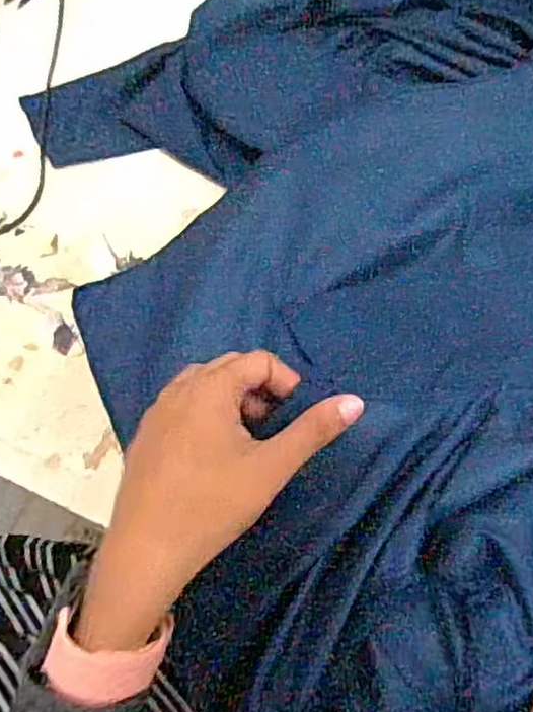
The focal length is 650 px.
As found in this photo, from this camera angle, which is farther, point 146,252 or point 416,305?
point 146,252

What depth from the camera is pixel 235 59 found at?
1.629 ft

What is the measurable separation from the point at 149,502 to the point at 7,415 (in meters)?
0.16

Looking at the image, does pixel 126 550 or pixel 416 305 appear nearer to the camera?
pixel 126 550

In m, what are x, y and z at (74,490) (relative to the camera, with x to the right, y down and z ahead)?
(-0.111, 0.078, 0.395)

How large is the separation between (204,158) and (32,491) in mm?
259

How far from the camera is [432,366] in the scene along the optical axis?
0.37 m

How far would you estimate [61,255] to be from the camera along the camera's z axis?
0.47 m

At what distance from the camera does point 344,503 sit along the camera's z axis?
0.34 meters

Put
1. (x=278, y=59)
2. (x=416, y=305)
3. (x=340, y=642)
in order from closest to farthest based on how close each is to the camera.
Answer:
(x=340, y=642) < (x=416, y=305) < (x=278, y=59)

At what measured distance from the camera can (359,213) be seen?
425mm

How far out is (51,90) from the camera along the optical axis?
1.727 feet

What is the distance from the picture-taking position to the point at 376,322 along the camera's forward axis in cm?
38.6

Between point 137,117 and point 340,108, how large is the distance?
0.16m

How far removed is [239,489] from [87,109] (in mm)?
348

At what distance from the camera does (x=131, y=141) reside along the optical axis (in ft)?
1.64

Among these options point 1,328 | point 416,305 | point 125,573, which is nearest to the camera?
point 125,573

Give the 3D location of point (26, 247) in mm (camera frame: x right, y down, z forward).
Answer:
(-167, -77, 472)

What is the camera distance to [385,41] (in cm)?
47.4

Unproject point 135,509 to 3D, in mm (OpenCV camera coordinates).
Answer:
(-57, 68, 299)

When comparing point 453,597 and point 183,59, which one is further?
point 183,59

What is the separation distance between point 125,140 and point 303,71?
14.5 centimetres

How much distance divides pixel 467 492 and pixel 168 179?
12.18 inches
